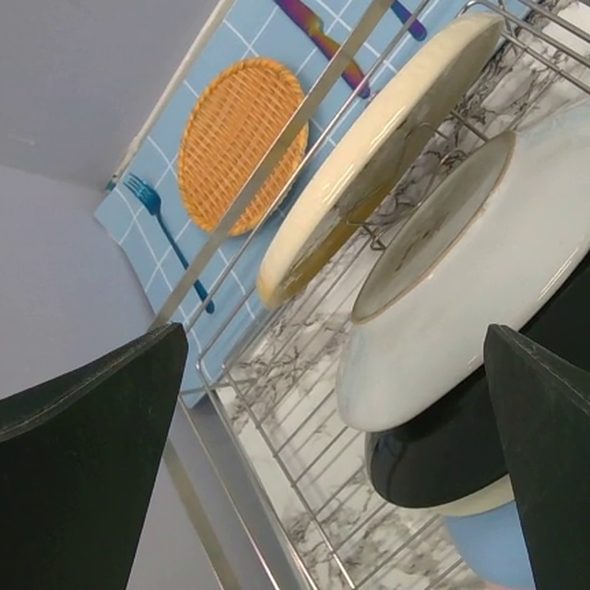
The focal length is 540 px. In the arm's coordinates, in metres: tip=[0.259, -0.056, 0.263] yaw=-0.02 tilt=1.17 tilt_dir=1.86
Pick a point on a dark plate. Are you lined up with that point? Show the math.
Dark plate: at (441, 456)
Where the gripper would land, going straight down: (442, 346)
Error right in the picture ≈ -0.004 m
Error up in the picture ≈ -0.041 m
Picture right, in the arm's axes = (cos(yaw), sin(yaw)) = (cos(-0.02), sin(-0.02)) = (1.000, -0.020)
Picture up, in the arm's axes = (-sin(yaw), cos(yaw)) = (0.020, 1.000)
Move = error right * picture right + error up * picture up = -0.004 * (1.000, -0.020) + (-0.041) * (0.020, 1.000) = (-0.005, -0.041) m
New position = tip + move = (0.259, -0.056) + (-0.005, -0.041) = (0.254, -0.097) m
Length of the move = sqrt((-0.005)^2 + (-0.041)^2) = 0.041 m
Lined up (within 0.02 m)? 0.041 >= 0.02, so no
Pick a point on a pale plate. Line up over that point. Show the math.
Pale plate: at (389, 133)
Where the gripper would land, going straight down: (442, 346)
Error right in the picture ≈ -0.014 m
Error up in the picture ≈ 0.086 m
Picture right, in the arm's axes = (cos(yaw), sin(yaw)) = (cos(-0.02), sin(-0.02)) = (1.000, -0.020)
Picture up, in the arm's axes = (-sin(yaw), cos(yaw)) = (0.020, 1.000)
Move = error right * picture right + error up * picture up = -0.014 * (1.000, -0.020) + 0.086 * (0.020, 1.000) = (-0.012, 0.086) m
New position = tip + move = (0.259, -0.056) + (-0.012, 0.086) = (0.247, 0.030) m
Length of the move = sqrt((-0.012)^2 + 0.086^2) = 0.087 m
Lined up to begin with (within 0.02 m)? 0.087 >= 0.02, so no
